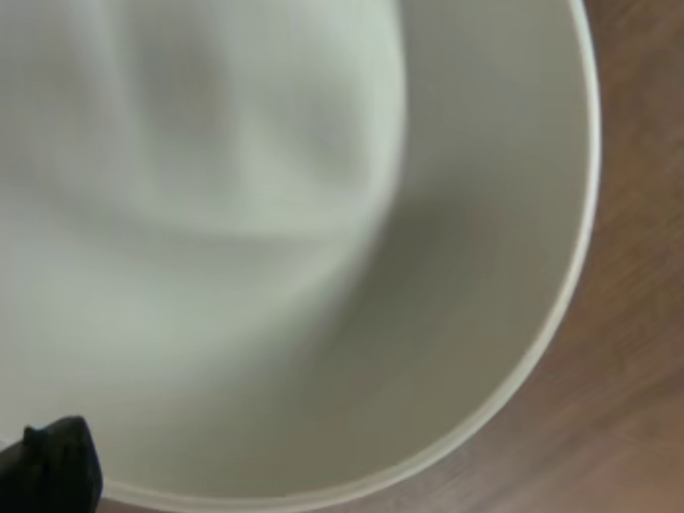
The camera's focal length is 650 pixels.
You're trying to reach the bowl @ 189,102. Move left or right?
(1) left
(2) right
(1) left
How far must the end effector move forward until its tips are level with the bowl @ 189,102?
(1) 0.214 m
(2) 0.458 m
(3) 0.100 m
(3) 0.100 m
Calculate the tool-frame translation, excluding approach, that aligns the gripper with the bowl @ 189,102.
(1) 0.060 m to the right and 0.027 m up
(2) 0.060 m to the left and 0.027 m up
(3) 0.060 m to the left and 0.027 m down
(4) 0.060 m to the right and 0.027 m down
(2) 0.060 m to the left and 0.027 m up
